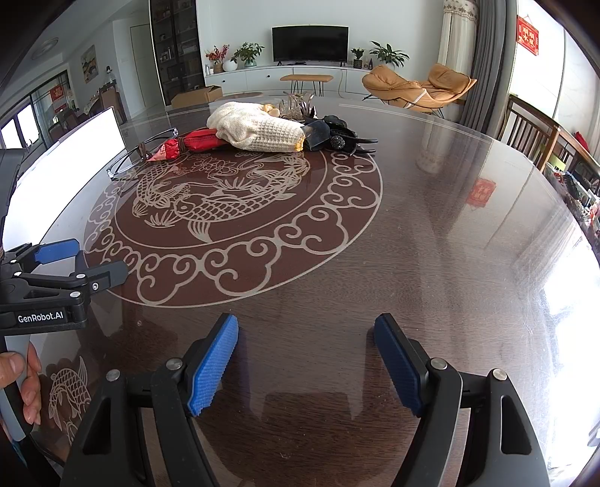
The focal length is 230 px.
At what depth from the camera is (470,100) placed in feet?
4.901

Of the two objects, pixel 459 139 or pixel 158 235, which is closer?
pixel 158 235

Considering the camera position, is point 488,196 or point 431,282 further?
point 488,196

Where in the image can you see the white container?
(64,161)

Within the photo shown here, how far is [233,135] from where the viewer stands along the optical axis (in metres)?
0.225

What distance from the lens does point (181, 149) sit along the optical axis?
0.259 meters

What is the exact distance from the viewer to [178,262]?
152mm

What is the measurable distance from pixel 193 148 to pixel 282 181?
14.1cm

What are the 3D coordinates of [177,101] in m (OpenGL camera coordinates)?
(-1.613, 1.994, -2.114)

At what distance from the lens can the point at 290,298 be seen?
0.442 ft

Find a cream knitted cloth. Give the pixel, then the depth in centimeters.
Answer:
[255, 129], 22.1 centimeters

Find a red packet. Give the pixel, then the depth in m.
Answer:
(195,142), 0.242 m

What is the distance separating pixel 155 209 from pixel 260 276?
14.2 centimetres

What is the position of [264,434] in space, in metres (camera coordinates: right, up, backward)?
(-0.019, -0.087, -0.087)

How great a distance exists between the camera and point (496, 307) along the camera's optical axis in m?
0.123

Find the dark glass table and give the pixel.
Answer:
(431, 232)

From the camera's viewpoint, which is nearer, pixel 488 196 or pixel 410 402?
pixel 410 402

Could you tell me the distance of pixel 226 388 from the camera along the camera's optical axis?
10.1 centimetres

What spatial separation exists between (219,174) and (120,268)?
0.139 meters

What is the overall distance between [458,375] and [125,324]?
0.613ft

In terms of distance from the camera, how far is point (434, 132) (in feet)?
1.080
